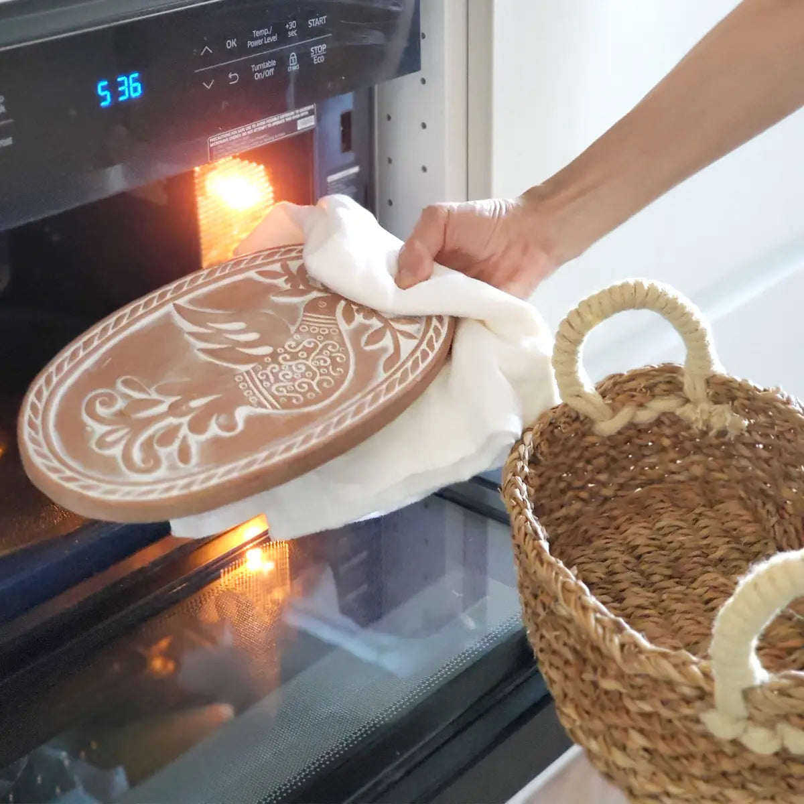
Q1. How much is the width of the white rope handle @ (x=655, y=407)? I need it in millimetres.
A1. Approx. 108 millimetres.

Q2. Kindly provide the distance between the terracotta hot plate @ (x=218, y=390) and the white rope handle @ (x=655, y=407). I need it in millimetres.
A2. Approx. 236 millimetres.

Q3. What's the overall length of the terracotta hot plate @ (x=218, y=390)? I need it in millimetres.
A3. Approx. 232 millimetres.

